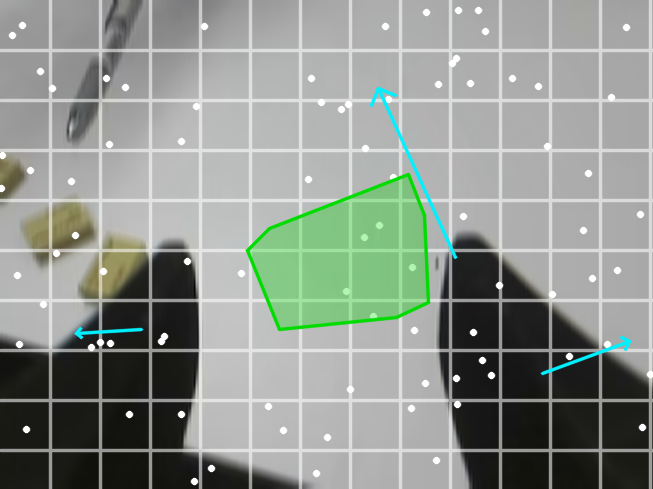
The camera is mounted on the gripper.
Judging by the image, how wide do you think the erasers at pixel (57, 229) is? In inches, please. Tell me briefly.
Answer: The erasers at pixel (57, 229) measures 0.9 inches across.
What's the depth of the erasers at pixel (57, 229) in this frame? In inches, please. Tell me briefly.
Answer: The erasers at pixel (57, 229) has a depth from the camera of 14.4 inches.
